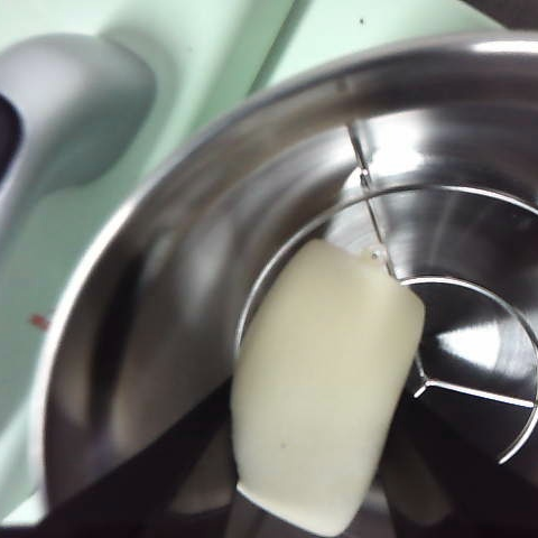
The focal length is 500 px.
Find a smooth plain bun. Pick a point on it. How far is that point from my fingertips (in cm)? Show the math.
Where the fingertips would meet: at (311, 388), depth ≈ 12.3 cm
Smooth plain bun: at (326, 393), depth ≈ 9.1 cm
Forward = object depth - fingertip depth = 9.1 - 12.3 = -3.2 cm
Right of the fingertips ≈ 0.3 cm
Down from the fingertips ≈ -0.7 cm
Total distance = sqrt(forward^2 + right^2 + down^2) = sqrt((-3.2)^2 + 0.3^2 + (-0.7)^2) = 3.3 cm
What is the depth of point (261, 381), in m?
0.092
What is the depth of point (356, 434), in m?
0.090
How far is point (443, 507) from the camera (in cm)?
7.5
